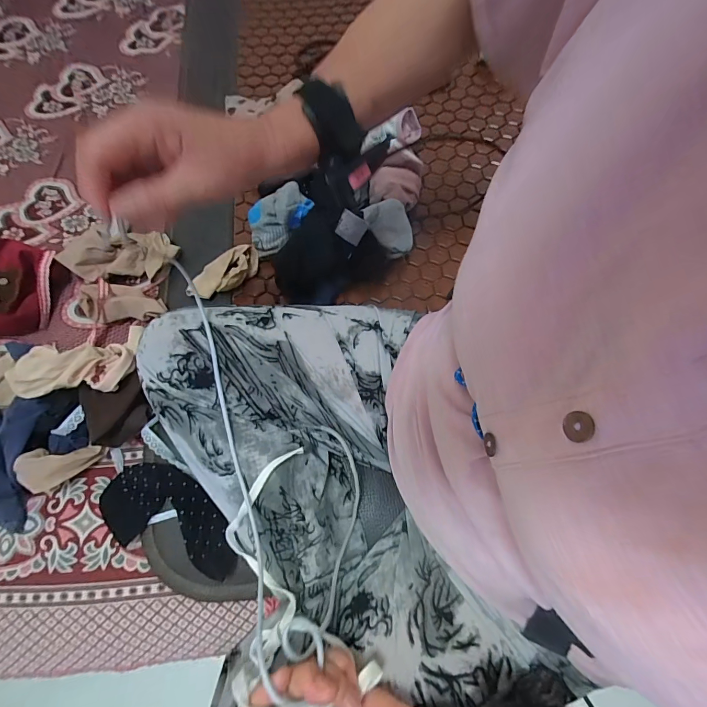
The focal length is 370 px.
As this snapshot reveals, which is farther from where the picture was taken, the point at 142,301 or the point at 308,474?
the point at 142,301

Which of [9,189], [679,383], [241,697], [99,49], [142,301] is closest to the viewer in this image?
[679,383]

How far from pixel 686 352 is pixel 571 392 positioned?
0.040 m

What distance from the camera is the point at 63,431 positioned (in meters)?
0.462

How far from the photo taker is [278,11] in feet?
2.579

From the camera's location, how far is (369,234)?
0.530m

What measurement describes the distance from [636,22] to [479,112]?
60.1 centimetres

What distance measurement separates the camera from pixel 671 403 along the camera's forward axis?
131 millimetres

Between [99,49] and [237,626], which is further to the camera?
[99,49]

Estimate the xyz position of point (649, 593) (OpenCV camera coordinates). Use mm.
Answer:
(105, 85, 130)

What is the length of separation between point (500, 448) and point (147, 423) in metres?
0.440

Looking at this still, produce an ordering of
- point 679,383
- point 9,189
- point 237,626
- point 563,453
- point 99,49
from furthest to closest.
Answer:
point 99,49 → point 9,189 → point 237,626 → point 563,453 → point 679,383

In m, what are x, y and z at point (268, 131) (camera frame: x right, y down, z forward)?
(-0.065, -0.168, 0.277)

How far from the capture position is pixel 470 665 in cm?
29.8

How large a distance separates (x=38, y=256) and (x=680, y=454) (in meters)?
0.740

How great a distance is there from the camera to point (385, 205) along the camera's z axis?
535 millimetres

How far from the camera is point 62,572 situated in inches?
17.13

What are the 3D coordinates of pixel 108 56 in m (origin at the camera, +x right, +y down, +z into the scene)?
(-0.520, -0.631, 0.778)

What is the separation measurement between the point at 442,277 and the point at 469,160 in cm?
22.5

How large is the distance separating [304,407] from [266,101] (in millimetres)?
502

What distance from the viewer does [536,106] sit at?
0.211 meters

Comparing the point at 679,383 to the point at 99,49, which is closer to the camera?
the point at 679,383

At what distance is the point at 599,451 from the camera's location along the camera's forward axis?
14.3 cm
